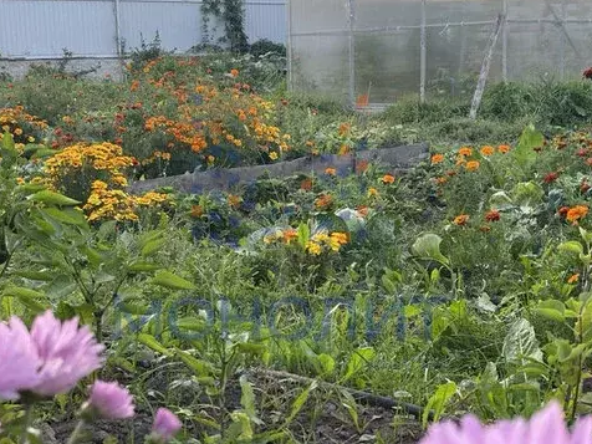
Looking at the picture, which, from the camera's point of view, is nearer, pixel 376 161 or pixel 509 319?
pixel 509 319

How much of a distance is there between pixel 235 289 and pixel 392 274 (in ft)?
2.07

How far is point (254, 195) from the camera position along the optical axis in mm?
5468

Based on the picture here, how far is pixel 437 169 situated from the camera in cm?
575

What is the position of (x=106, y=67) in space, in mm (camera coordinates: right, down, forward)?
(-3638, -2954, 18487)

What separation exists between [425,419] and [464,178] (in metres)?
2.96

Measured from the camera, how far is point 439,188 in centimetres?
519

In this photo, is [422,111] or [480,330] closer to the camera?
[480,330]

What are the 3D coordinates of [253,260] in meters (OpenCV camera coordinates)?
(-0.17, 0.15, 3.70)

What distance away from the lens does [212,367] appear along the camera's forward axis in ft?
7.24

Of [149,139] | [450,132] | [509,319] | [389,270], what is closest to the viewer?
[509,319]

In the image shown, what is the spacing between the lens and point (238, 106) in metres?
7.24

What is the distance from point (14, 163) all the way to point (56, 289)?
329 millimetres

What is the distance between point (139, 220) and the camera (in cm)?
401

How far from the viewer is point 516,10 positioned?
37.4ft

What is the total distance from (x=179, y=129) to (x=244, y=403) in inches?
165

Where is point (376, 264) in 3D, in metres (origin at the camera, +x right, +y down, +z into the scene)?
(0.32, 0.17, 3.82)

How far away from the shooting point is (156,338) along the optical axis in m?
2.36

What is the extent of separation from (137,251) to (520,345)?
3.13 ft

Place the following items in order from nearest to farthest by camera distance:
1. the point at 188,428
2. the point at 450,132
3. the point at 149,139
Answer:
1. the point at 188,428
2. the point at 149,139
3. the point at 450,132

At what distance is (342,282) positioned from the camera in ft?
11.8

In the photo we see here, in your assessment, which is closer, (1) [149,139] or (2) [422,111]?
(1) [149,139]

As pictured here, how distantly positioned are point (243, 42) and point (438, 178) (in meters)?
15.7
